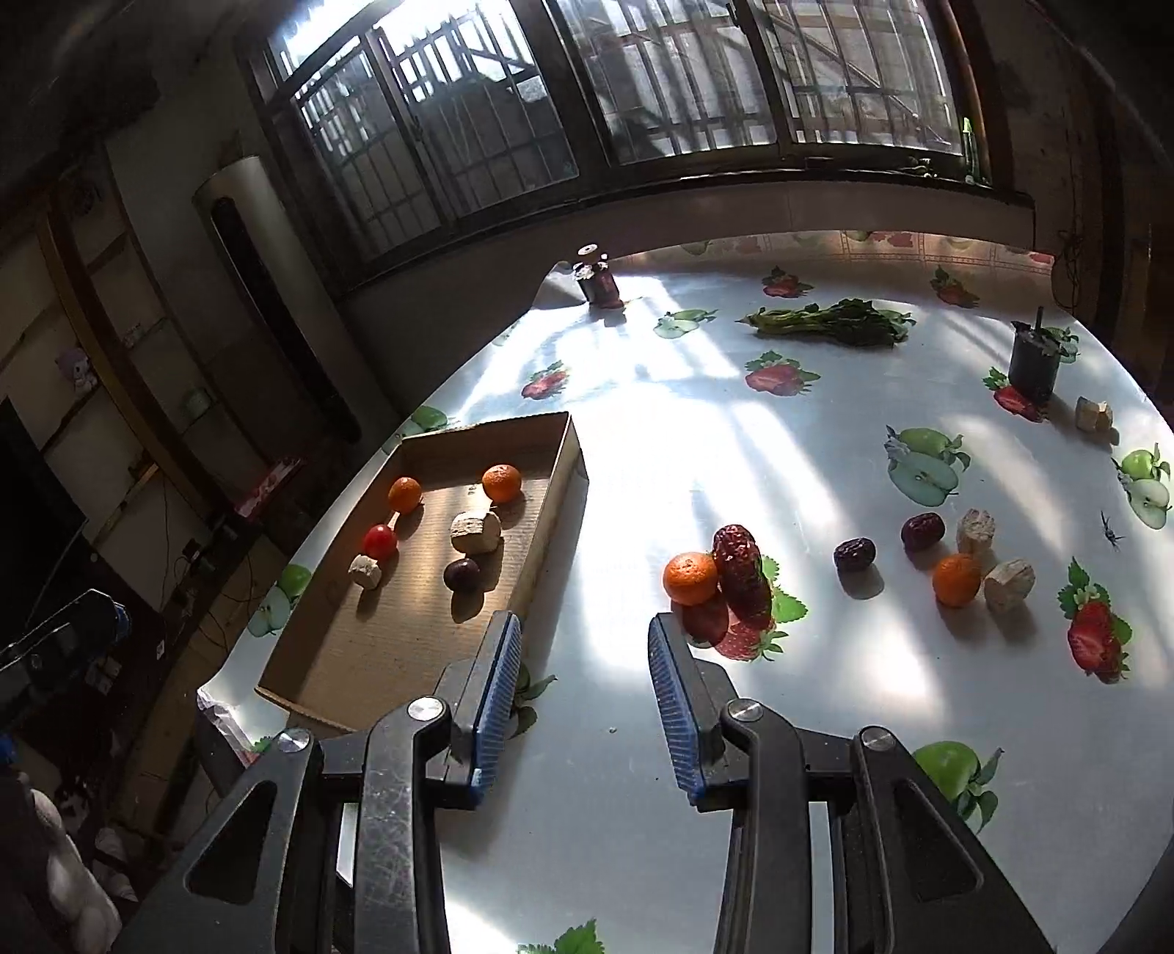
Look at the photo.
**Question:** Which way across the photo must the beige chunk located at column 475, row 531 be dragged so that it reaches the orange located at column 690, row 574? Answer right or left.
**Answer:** right

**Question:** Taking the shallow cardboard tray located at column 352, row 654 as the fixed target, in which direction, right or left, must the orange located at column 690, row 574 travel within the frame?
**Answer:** left

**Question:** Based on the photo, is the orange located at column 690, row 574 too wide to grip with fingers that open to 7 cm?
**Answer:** nope

